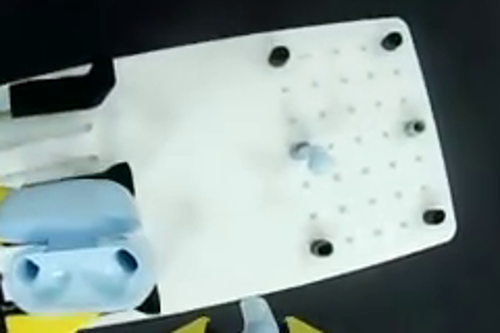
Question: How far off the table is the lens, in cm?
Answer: 26.7

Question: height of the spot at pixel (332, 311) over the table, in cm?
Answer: 0.0

